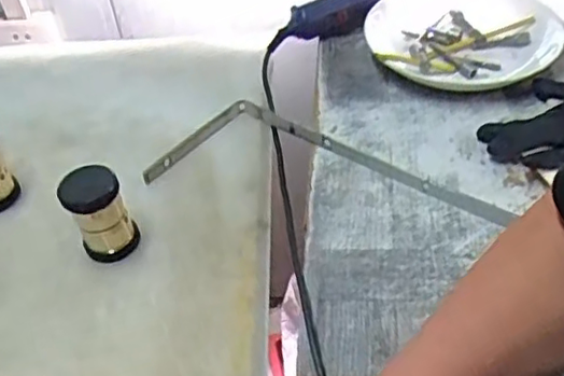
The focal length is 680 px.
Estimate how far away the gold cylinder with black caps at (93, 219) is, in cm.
53.5
